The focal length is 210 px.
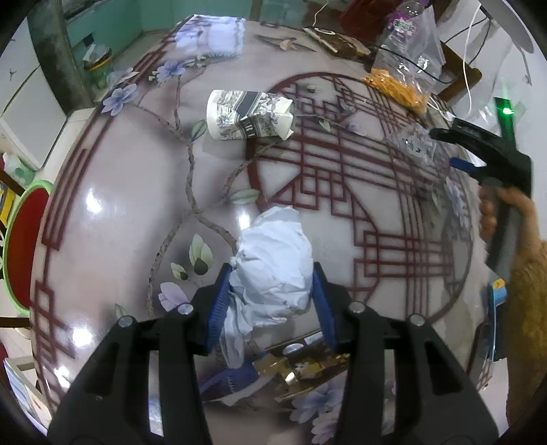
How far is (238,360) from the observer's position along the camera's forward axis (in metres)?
0.093

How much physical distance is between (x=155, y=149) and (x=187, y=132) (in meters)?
0.040

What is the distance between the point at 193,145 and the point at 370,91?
0.346 metres

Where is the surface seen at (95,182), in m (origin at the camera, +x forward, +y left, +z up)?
(0.164, 0.189, 0.034)

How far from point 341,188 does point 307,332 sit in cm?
15.2

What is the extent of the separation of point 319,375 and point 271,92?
328mm

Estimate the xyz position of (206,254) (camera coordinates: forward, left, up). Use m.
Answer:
(0.169, 0.056, -0.034)

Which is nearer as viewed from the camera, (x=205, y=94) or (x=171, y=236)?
(x=171, y=236)

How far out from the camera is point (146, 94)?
0.216m

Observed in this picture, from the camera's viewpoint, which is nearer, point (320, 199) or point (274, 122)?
point (274, 122)

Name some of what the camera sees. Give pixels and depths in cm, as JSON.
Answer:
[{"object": "table", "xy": [113, 212], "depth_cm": 16.0}, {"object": "crumpled paper", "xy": [274, 260], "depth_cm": 10.7}, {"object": "crushed paper cup", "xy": [250, 115], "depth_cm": 17.7}]

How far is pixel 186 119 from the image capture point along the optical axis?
212mm

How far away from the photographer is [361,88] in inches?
12.62

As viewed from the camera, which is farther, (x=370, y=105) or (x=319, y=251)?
(x=370, y=105)

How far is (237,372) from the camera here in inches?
5.44

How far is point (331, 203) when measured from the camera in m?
0.211

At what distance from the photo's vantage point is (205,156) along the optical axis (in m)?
0.200

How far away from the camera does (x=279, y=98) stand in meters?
0.207
